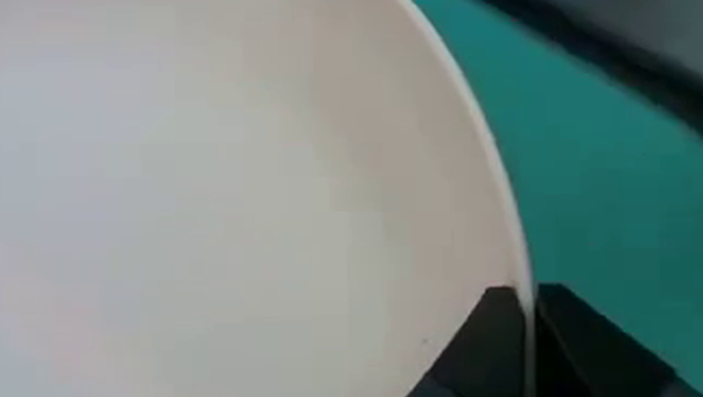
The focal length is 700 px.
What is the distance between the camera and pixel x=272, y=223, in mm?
roughly 142 millimetres
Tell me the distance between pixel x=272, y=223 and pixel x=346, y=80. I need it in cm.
roughly 3.2 centimetres
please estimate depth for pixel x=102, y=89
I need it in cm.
roughly 15.2 centimetres
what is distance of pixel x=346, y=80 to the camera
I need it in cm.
roughly 13.4 centimetres
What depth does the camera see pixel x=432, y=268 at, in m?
roughly 0.125 metres
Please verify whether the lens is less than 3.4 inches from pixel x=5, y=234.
no
